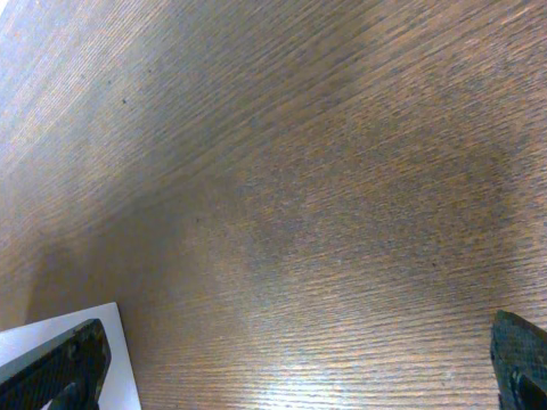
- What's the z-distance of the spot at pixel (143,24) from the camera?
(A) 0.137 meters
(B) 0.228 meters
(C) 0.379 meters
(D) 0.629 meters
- B
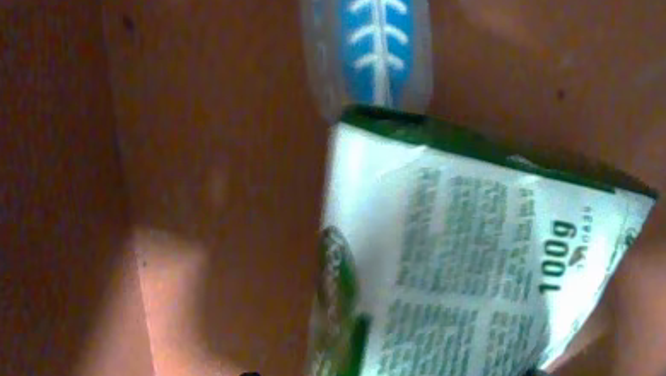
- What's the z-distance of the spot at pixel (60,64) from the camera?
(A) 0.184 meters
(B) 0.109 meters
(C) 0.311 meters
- B
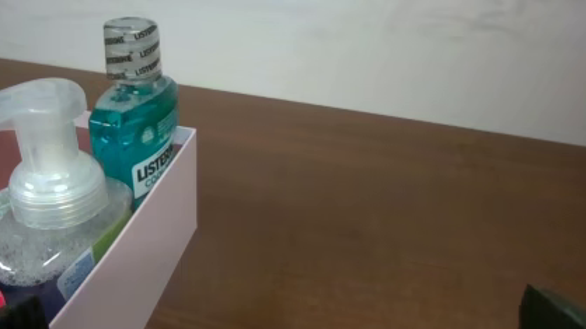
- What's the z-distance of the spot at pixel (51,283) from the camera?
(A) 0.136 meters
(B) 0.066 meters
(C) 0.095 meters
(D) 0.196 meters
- D
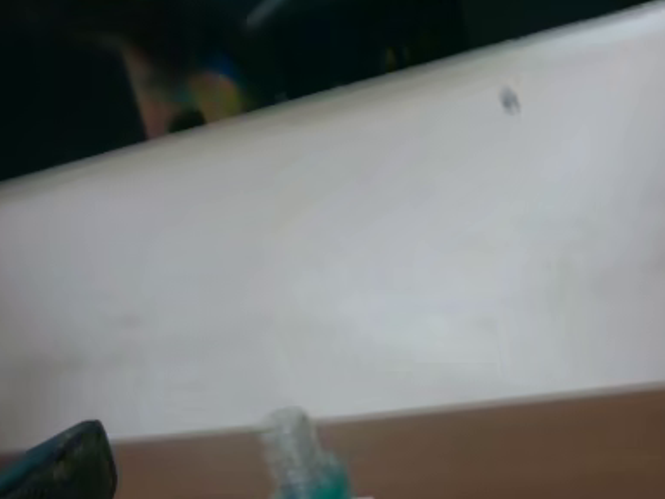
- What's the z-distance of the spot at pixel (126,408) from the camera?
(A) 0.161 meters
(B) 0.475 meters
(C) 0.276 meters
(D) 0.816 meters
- D
